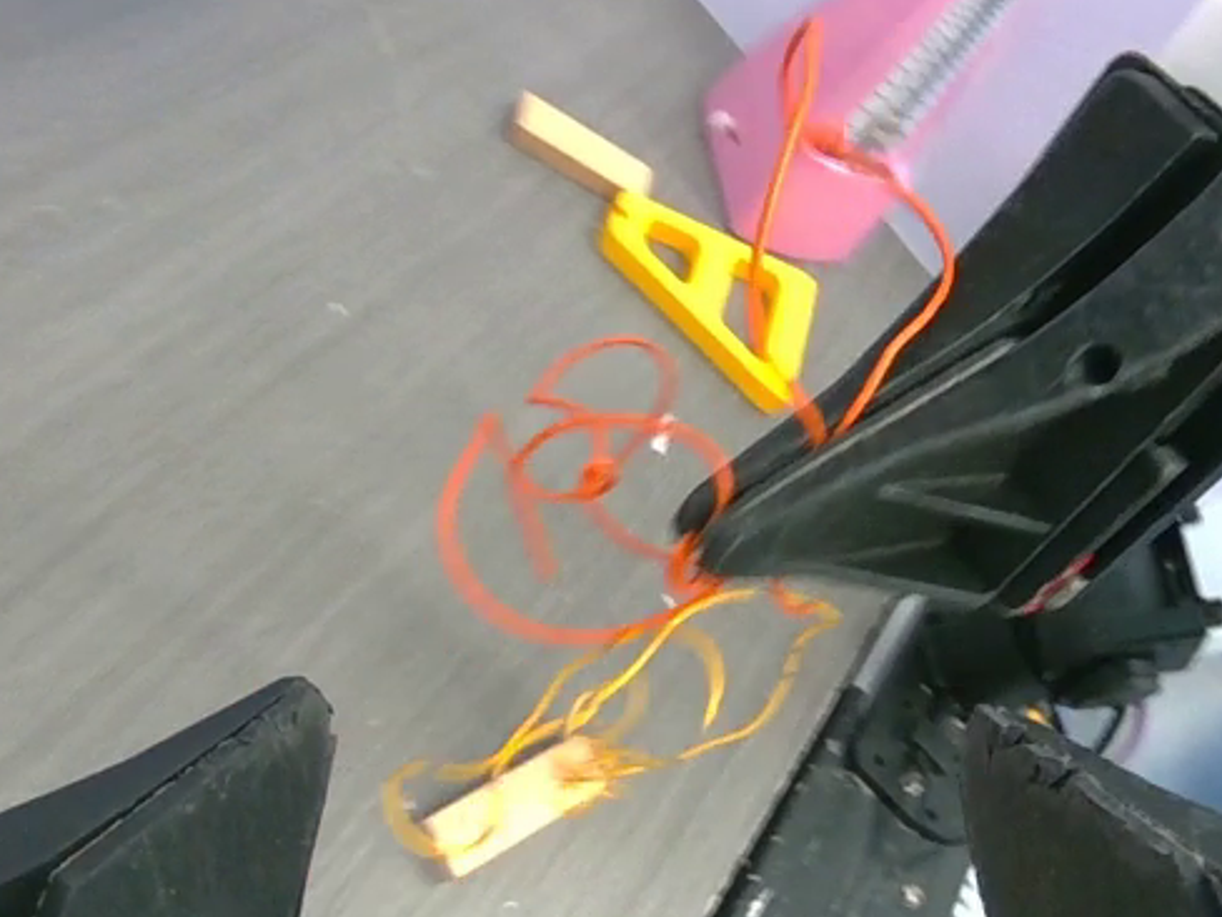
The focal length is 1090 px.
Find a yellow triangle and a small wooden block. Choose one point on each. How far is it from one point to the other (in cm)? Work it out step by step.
Yellow triangle: at (644, 226), depth ≈ 56.8 cm
Small wooden block: at (549, 134), depth ≈ 54.9 cm
Offset across the image ≈ 6.3 cm
Depth offset = 56.8 - 54.9 = 1.9 cm
Total distance = sqrt(offset across the image^2 + depth offset^2) = sqrt(6.3^2 + 1.9^2) = 6.6 cm
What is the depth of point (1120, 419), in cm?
21.2
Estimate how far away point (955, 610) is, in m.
0.570
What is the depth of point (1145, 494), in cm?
22.1
